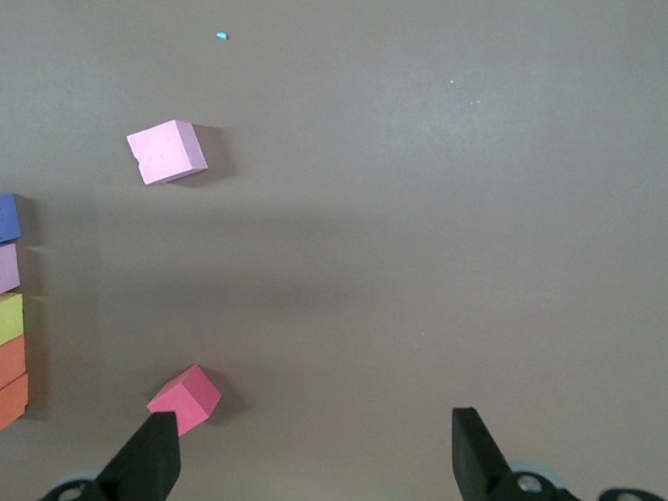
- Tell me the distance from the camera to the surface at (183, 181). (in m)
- 0.612 metres
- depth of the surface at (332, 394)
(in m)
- 0.658 metres
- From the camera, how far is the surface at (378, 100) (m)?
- 0.574 metres
